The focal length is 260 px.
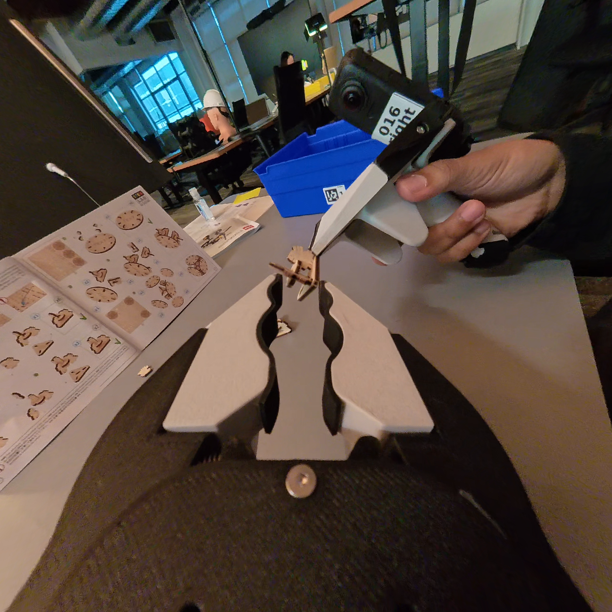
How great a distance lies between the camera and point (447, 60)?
1896 millimetres

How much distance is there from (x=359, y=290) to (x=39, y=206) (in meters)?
0.408

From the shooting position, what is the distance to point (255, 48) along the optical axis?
4.991 m

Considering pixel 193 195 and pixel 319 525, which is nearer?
pixel 319 525

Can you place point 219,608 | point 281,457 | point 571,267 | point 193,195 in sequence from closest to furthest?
point 219,608 < point 281,457 < point 571,267 < point 193,195

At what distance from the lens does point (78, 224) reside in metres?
0.327

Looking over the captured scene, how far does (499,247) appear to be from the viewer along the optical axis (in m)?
0.198

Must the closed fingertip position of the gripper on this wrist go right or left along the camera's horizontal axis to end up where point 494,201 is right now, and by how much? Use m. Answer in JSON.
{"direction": "right", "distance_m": 0.141}

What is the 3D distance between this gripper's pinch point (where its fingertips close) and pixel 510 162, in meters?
0.160

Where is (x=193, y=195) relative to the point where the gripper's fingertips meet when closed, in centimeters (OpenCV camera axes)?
(-28.4, -26.4, 49.4)

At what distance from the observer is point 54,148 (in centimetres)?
34.1

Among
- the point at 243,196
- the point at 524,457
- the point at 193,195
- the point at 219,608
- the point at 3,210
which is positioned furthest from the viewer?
the point at 243,196

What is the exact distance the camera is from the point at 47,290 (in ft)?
0.973

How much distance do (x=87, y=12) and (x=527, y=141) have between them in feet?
24.269

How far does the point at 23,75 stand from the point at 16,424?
0.437 metres

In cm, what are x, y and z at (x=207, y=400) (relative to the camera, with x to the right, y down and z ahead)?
(-2.7, 2.6, 7.0)

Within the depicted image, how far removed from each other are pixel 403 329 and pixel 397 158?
139 millimetres

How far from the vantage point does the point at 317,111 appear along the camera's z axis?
11.980 ft

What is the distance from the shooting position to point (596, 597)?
106 millimetres

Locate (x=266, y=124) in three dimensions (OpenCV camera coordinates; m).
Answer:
(-0.355, -1.652, 2.336)

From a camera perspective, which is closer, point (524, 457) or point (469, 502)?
point (469, 502)

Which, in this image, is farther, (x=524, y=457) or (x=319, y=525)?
(x=524, y=457)

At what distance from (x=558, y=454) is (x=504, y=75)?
5377mm

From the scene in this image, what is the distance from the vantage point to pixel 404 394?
0.236 ft

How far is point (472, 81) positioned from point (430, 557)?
571.1cm

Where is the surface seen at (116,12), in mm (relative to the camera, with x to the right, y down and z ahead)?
(-3419, -5280, 4625)

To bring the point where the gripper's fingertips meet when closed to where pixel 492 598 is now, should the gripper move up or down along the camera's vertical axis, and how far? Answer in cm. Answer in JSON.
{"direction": "down", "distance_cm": 5.7}
